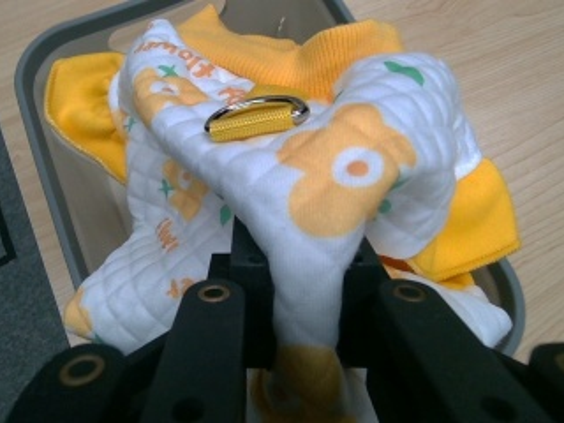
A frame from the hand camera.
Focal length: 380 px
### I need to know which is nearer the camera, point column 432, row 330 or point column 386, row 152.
Point column 432, row 330

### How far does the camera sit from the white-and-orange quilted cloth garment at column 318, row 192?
81 millimeters

